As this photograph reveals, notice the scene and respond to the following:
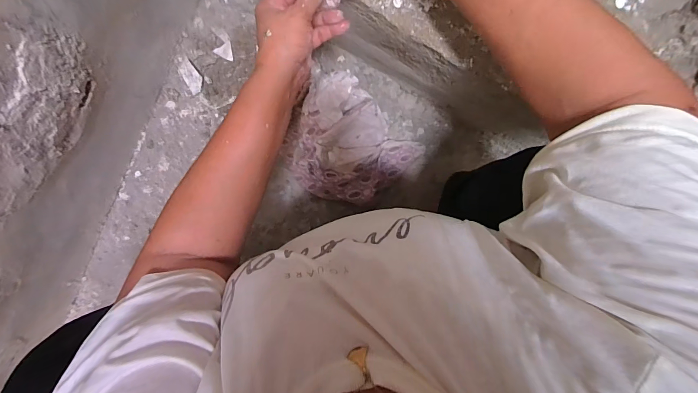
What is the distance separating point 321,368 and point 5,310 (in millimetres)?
492

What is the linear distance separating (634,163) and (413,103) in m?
0.427

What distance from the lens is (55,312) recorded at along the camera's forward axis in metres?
0.560

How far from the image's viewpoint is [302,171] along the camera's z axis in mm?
615

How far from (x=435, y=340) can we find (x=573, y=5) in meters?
0.265

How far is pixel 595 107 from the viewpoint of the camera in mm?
260

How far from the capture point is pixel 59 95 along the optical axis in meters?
0.364

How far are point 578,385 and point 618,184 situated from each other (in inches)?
4.97

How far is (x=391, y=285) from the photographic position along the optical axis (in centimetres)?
25.5

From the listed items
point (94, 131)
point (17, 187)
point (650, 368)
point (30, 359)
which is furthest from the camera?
point (94, 131)

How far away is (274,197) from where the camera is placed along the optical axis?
0.625 m

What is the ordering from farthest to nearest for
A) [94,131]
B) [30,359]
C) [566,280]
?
[94,131] → [30,359] → [566,280]

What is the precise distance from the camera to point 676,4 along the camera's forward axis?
1.215ft

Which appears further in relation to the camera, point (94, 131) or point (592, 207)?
point (94, 131)

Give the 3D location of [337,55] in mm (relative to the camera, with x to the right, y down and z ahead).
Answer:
(-20, -243, 579)

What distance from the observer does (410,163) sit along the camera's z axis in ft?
2.061

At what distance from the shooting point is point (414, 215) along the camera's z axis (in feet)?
1.036

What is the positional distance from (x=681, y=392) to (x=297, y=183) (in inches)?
21.24

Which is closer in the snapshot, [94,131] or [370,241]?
[370,241]

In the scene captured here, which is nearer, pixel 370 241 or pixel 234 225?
pixel 370 241

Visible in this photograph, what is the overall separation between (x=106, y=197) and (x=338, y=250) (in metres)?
0.482

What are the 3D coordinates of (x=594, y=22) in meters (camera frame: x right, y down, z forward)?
(0.182, -0.129, 0.249)

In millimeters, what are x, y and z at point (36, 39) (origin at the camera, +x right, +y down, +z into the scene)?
(-295, -148, 317)
